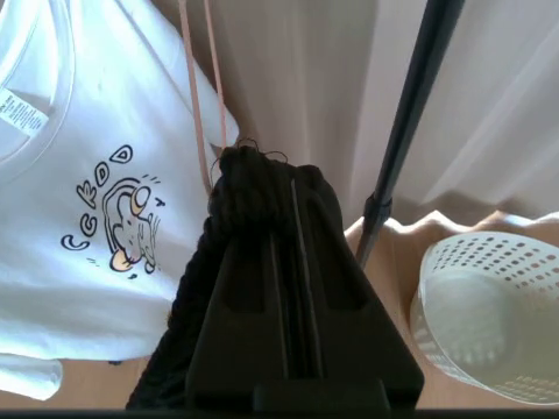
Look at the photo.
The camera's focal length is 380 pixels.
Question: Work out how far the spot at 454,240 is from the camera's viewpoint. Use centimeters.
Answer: Roughly 102.5 centimeters from the viewpoint.

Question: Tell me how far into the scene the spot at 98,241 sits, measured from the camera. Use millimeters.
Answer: The spot at 98,241 sits about 501 millimeters away.

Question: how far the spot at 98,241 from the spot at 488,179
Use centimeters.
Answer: Approximately 95.6 centimeters.

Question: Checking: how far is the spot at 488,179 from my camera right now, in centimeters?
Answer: About 103.2 centimeters from the camera.

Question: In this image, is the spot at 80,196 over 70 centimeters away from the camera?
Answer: no

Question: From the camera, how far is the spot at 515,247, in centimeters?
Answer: Estimated at 104.9 centimeters.

